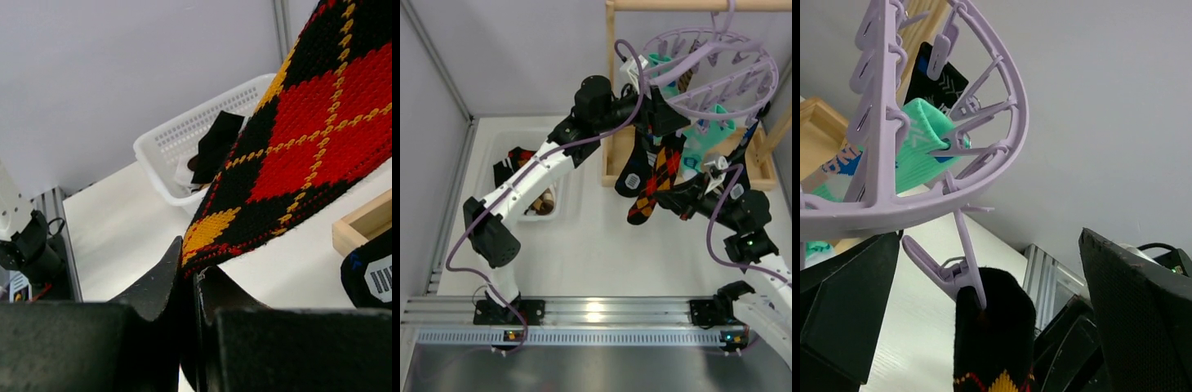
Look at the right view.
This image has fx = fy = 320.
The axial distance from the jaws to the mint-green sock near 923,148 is 10.0 centimeters.
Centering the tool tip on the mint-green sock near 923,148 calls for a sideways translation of 4.7 centimeters left.
